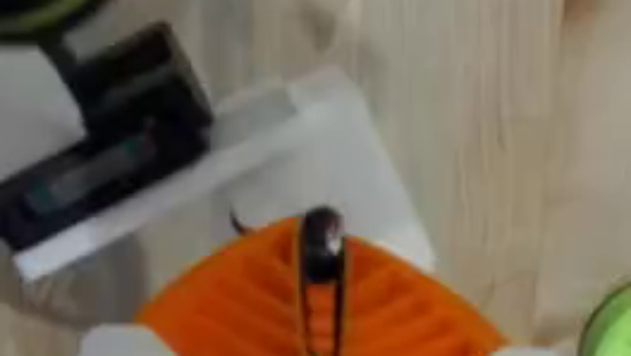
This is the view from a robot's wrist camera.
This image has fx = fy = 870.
### How far away from the viewer does the holder at pixel (335, 120) sit, in inches? Tell me briefly.
Maybe 8.0 inches.

### need distance the holder at pixel (335, 120) to the spot at (221, 287)
Report lengths in inches. Tell me briefly.
About 2.0 inches.

### Work out how far the spot at (163, 87) is from the spot at (462, 180). Report lengths in inches. Tell me briefly.
They're about 9.8 inches apart.

### Work out how far the spot at (221, 287) is from the camera's viewpoint. Report lengths in inches. Tell me briefly.
Approximately 6.8 inches.

### distance from camera to the spot at (448, 39), in inches? Tell me briefly.
The spot at (448, 39) sits about 15.3 inches away.

### Report the point-to-point distance between the spot at (295, 125) and the spot at (503, 65). Report lengths in inches. Tell me briefly.
Roughly 8.7 inches in a straight line.

### Tell me the distance from the viewpoint to the spot at (295, 125). Report lengths in inches. Tell me briefly.
Roughly 7.8 inches from the viewpoint.

### How do the spot at (326, 156) and the spot at (503, 65) compare, which is closer to the camera? Tell me briefly.
Going with the spot at (326, 156).

